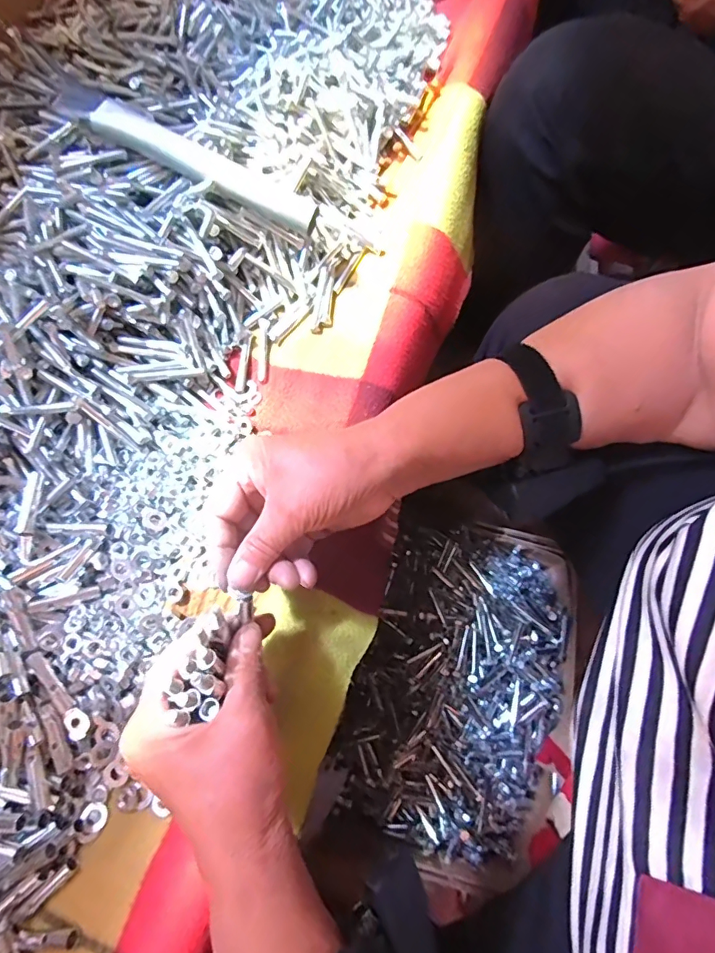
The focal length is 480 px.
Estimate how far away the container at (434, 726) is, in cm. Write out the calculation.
Edges: (535, 535), (427, 873)
True size ≈ 43.0 cm
Size in the image = sqrt((535 - 427)^2 + (873 - 535)^2) = 355 px
Depth = focal length * true size / size in the image = 480 * 43.0 / 355 = 58.1 cm
